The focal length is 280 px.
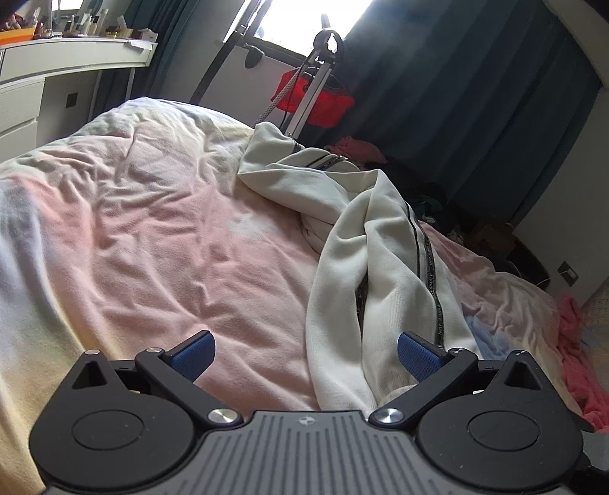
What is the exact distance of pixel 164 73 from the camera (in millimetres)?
1301

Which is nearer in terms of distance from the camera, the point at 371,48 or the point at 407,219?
the point at 407,219

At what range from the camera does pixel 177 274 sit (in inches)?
9.62

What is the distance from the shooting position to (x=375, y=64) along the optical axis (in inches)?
49.19

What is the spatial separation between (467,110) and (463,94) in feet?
0.352

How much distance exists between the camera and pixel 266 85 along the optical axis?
4.630 feet

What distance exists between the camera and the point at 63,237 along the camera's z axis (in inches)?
7.50

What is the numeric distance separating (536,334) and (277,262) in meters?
0.834

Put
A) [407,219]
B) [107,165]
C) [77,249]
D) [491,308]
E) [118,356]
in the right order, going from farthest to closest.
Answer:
[491,308] → [407,219] → [107,165] → [77,249] → [118,356]

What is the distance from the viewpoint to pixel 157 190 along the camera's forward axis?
0.998ft

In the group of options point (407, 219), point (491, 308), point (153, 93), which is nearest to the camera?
point (407, 219)

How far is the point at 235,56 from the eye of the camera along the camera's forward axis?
1313 millimetres

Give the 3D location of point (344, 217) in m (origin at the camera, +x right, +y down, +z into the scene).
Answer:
(0.049, -0.064, 0.373)

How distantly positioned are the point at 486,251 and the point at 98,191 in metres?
1.685

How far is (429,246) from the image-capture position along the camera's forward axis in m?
0.393

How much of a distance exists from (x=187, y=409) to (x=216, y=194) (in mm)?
369

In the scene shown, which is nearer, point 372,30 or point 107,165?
point 107,165

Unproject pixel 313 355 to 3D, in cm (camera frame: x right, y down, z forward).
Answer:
(0.6, 7.9, 24.0)

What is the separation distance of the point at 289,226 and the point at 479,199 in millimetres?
1782

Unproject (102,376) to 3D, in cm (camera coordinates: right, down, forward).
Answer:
(-6.5, 3.6, 6.8)

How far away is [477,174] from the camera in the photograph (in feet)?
5.118

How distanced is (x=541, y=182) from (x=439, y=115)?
985 mm

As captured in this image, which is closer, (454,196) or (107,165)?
(107,165)
